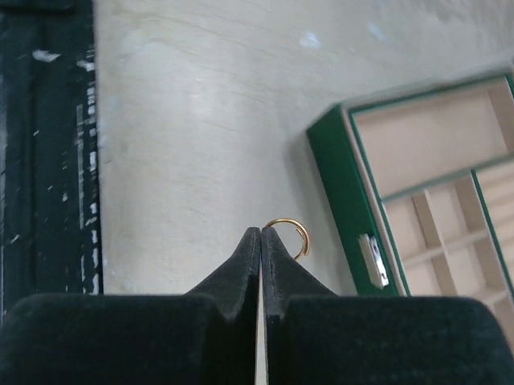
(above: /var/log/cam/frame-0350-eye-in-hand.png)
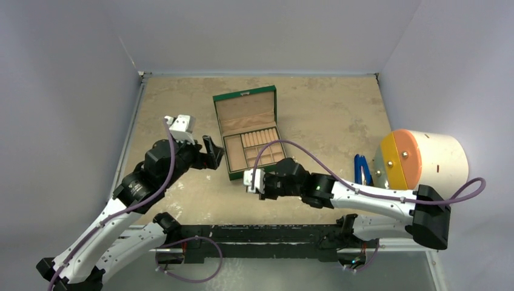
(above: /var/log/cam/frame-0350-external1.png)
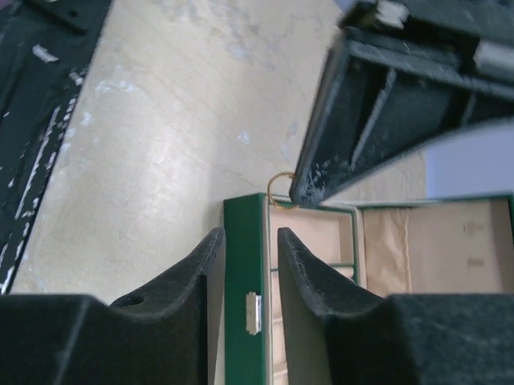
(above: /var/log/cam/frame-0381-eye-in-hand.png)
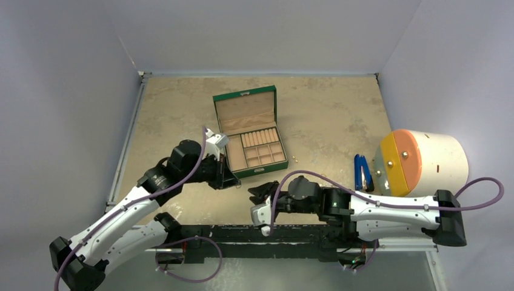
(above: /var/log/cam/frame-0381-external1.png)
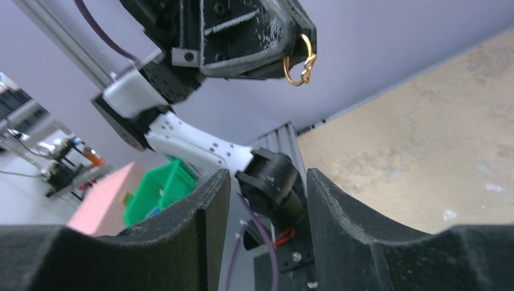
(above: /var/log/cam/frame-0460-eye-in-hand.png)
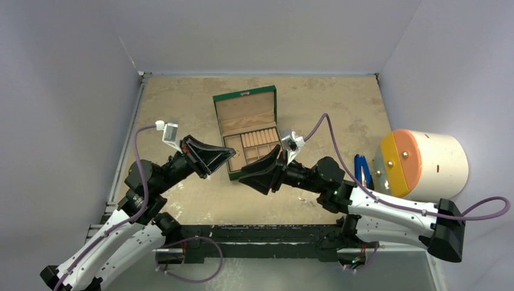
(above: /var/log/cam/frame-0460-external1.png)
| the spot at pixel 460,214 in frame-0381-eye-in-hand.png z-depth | 40.3 cm |
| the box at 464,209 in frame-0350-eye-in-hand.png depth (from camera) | 26.8 cm |
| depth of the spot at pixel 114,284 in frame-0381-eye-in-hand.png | 29.0 cm |
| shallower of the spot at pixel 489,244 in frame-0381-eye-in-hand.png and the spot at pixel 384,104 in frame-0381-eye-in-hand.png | the spot at pixel 384,104 in frame-0381-eye-in-hand.png |
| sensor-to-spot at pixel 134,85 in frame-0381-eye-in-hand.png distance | 33.1 cm |
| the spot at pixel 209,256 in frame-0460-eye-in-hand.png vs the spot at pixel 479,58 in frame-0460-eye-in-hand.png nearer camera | the spot at pixel 209,256 in frame-0460-eye-in-hand.png |
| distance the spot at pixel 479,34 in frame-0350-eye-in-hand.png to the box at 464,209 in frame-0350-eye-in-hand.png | 20.9 cm |
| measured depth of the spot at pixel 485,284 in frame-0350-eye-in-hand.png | 26.6 cm |
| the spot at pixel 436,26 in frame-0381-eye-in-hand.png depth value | 13.3 cm |
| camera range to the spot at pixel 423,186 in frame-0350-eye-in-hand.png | 24.9 cm |
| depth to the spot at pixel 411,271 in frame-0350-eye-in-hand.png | 25.6 cm |
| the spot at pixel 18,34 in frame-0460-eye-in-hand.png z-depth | 62.9 cm |
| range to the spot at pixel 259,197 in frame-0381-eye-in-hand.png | 34.1 cm |
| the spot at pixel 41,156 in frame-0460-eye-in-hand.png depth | 138.3 cm |
